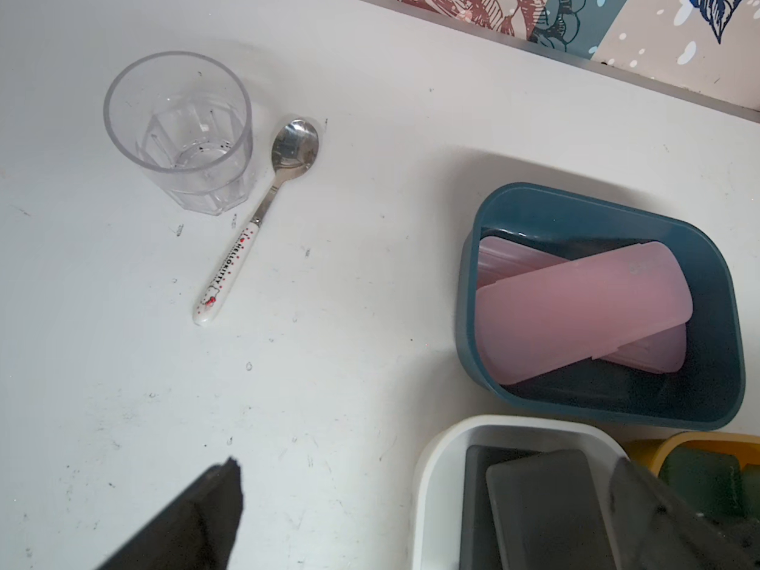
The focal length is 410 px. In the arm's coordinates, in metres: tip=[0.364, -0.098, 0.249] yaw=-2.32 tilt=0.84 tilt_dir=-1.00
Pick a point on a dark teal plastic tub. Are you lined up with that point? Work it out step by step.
Dark teal plastic tub: pixel (568, 225)
Going straight down, the gripper lands at: (343, 428)
Gap right in the picture: about 0.194 m
Gap up in the picture: about 0.161 m
Picture right, in the arm's axes = (cos(yaw), sin(yaw)) = (cos(-2.32), sin(-2.32)) = (-0.681, -0.732)
Picture up, in the arm's axes = (-sin(yaw), cos(yaw)) = (0.732, -0.681)
Move = gap right * picture right + gap up * picture up = 0.194 * (-0.681, -0.732) + 0.161 * (0.732, -0.681) = (-0.014, -0.252) m
New position = tip + move = (0.364, -0.098) + (-0.014, -0.252) = (0.350, -0.350) m
Length of the move = sqrt((-0.014)^2 + (-0.252)^2) = 0.252 m
Lined up (within 0.02 m)? 0.252 >= 0.02, so no
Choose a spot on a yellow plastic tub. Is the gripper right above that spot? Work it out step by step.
Yellow plastic tub: pixel (755, 450)
Going straight down, the gripper lands at: (343, 428)
Gap right in the picture: about 0.328 m
Gap up in the picture: about -0.020 m
Picture right, in the arm's axes = (cos(yaw), sin(yaw)) = (cos(-2.32), sin(-2.32)) = (-0.681, -0.732)
Picture up, in the arm's axes = (-sin(yaw), cos(yaw)) = (0.732, -0.681)
Move = gap right * picture right + gap up * picture up = 0.328 * (-0.681, -0.732) + (-0.020) * (0.732, -0.681) = (-0.238, -0.226) m
New position = tip + move = (0.364, -0.098) + (-0.238, -0.226) = (0.126, -0.324) m
Length of the move = sqrt((-0.238)^2 + (-0.226)^2) = 0.328 m
Lined up (within 0.02 m)? 0.328 >= 0.02, so no
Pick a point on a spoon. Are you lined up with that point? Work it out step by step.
Spoon: pixel (297, 139)
Going straight down, the gripper lands at: (343, 428)
Gap right in the picture: about -0.054 m
Gap up in the picture: about 0.214 m
Picture right, in the arm's axes = (cos(yaw), sin(yaw)) = (cos(-2.32), sin(-2.32)) = (-0.681, -0.732)
Picture up, in the arm's axes = (-sin(yaw), cos(yaw)) = (0.732, -0.681)
Move = gap right * picture right + gap up * picture up = -0.054 * (-0.681, -0.732) + 0.214 * (0.732, -0.681) = (0.193, -0.106) m
New position = tip + move = (0.364, -0.098) + (0.193, -0.106) = (0.557, -0.204) m
Length of the move = sqrt(0.193^2 + (-0.106)^2) = 0.220 m
Lined up (within 0.02 m)? 0.220 >= 0.02, so no
